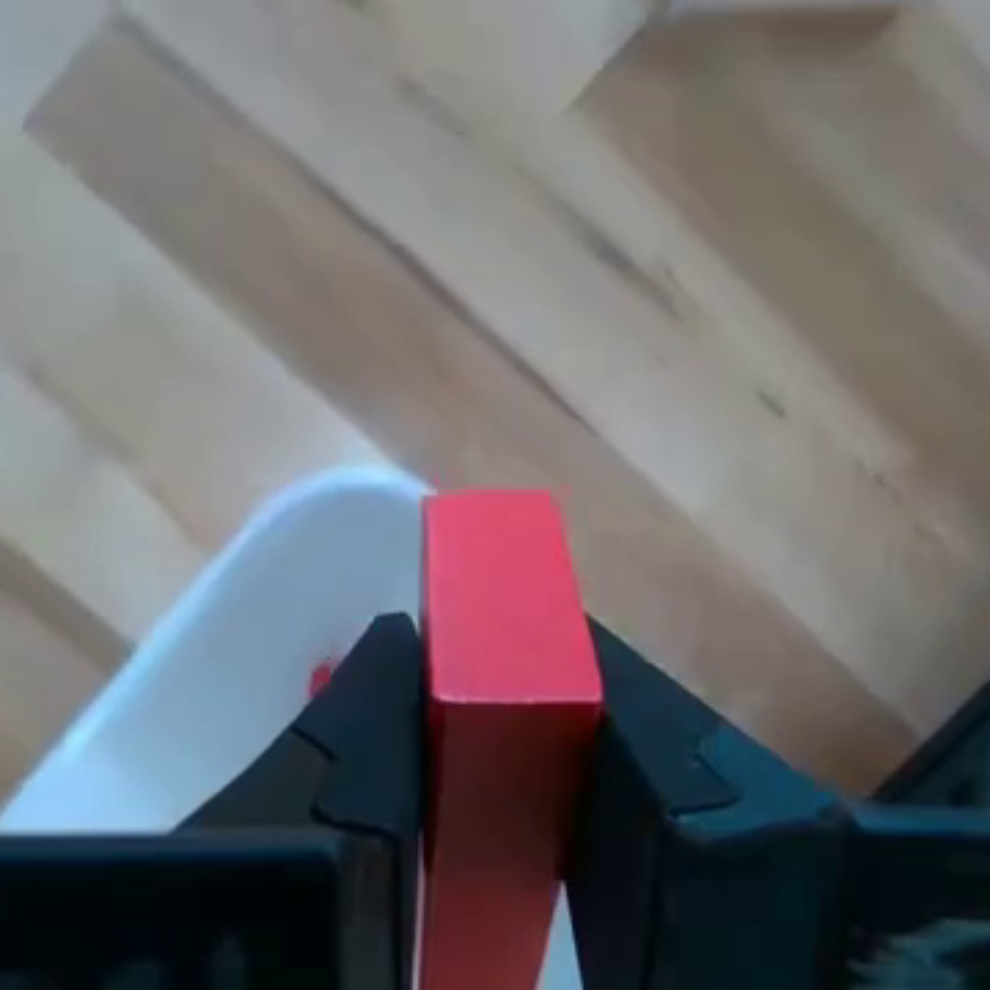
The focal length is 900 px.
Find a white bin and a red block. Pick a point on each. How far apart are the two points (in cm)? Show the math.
White bin: pixel (229, 639), depth ≈ 25.4 cm
Red block: pixel (499, 595), depth ≈ 8.5 cm
Difference across the image ≈ 6.4 cm
Depth difference = 25.4 - 8.5 = 16.9 cm
Distance = sqrt(difference across the image^2 + depth difference^2) = sqrt(6.4^2 + 16.9^2) = 18.1 cm
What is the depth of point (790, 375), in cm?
24.8
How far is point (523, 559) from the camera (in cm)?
9.0
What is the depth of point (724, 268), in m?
0.242
